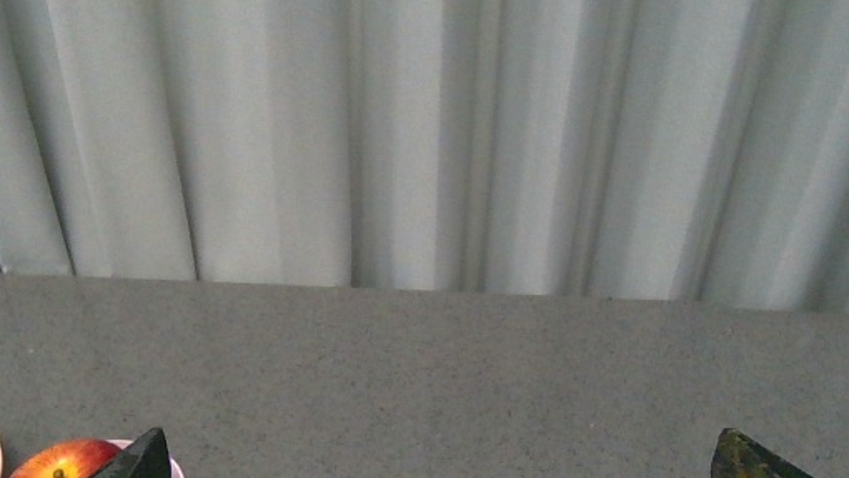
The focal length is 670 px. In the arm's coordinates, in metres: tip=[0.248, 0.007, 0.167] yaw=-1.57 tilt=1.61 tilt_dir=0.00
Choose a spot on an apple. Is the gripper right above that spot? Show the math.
Apple: at (52, 472)
Spot straight below the gripper: below the picture
Offset right in the picture: about -0.195 m
Offset up in the picture: about 0.206 m
Picture right, in the arm's axes = (cos(yaw), sin(yaw)) = (cos(-1.57), sin(-1.57)) = (0.001, -1.000)
Picture up, in the arm's axes = (-sin(yaw), cos(yaw)) = (1.000, 0.001)
Move = offset right * picture right + offset up * picture up = -0.195 * (0.001, -1.000) + 0.206 * (1.000, 0.001) = (0.206, 0.195) m
Target = tip + move = (0.248, 0.007) + (0.206, 0.195) = (0.454, 0.202) m
Distance to move = sqrt(0.206^2 + 0.195^2) = 0.284 m
Lined up (within 0.02 m)? 0.284 >= 0.02, so no
